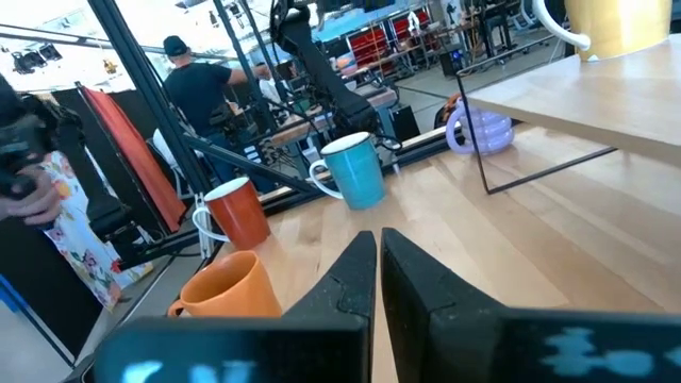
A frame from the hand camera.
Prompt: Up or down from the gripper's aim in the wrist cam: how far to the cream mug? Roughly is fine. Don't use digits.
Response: Up by nine centimetres.

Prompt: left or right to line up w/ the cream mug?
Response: Right.

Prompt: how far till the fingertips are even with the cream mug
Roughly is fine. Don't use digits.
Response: Thirty centimetres.

